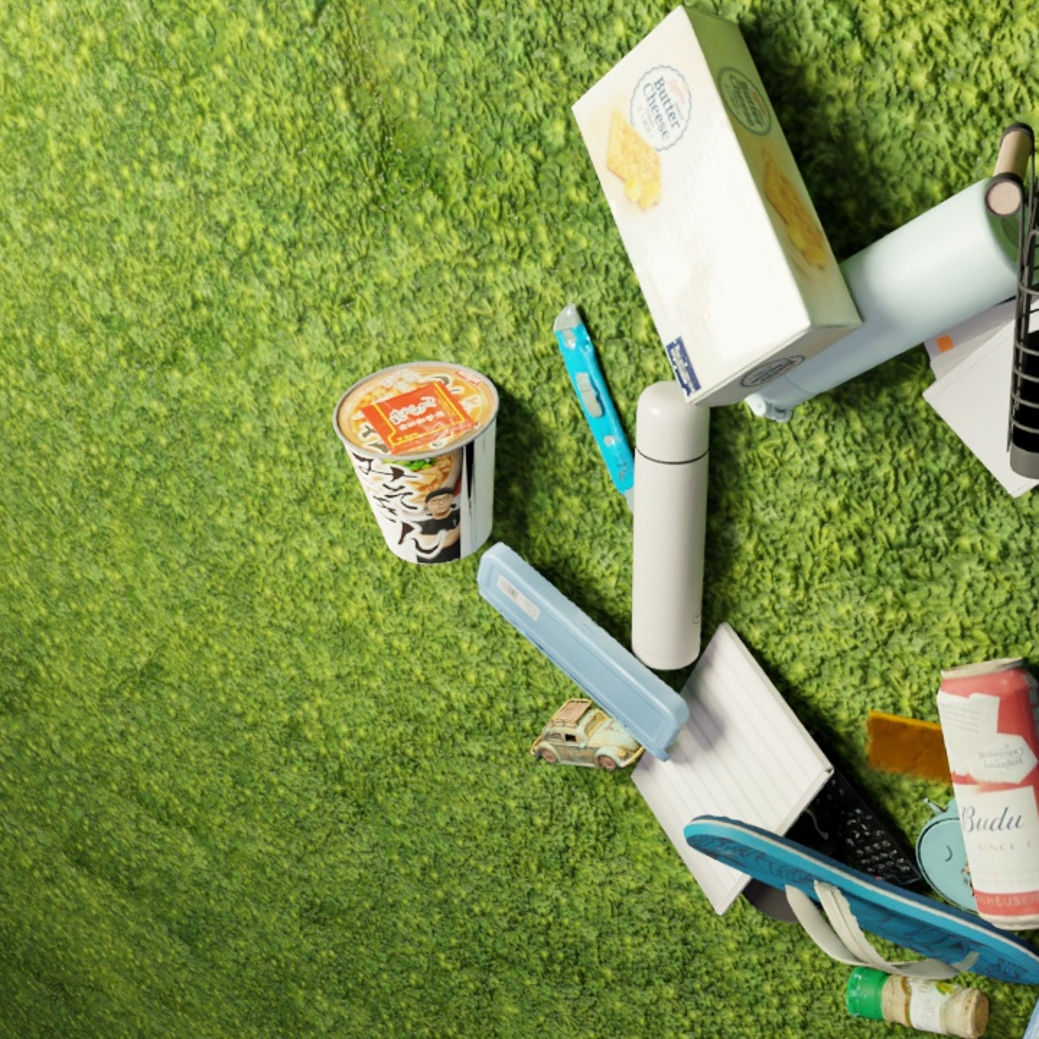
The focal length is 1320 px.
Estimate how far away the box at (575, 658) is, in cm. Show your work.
Opposite edges: (482, 554), (677, 736)
Real size across the view ≈ 21.2 cm
Size in the image = sqrt((677 - 482)^2 + (736 - 554)^2) = 267 px
Distance from the camera = focal length * real size / size in the image = 1320 * 21.2 / 267 = 104.8 cm
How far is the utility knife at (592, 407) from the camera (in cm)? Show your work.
Opposite edges: (560, 311), (631, 506)
Real size across the view ≈ 15.3 cm
Size in the image = sqrt((631 - 560)^2 + (506 - 311)^2) = 208 px
Distance from the camera = focal length * real size / size in the image = 1320 * 15.3 / 208 = 97.1 cm
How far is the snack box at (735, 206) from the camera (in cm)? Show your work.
Opposite edges: (639, 42), (780, 376)
Real size across the view ≈ 21.5 cm
Size in the image = sqrt((780 - 639)^2 + (376 - 42)^2) = 363 px
Distance from the camera = focal length * real size / size in the image = 1320 * 21.5 / 363 = 78.2 cm
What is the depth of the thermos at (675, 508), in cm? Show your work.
Opposite edges: (674, 380), (663, 671)
Real size across the view ≈ 21.2 cm
Size in the image = sqrt((674 - 663)^2 + (671 - 380)^2) = 291 px
Distance from the camera = focal length * real size / size in the image = 1320 * 21.2 / 291 = 96.2 cm
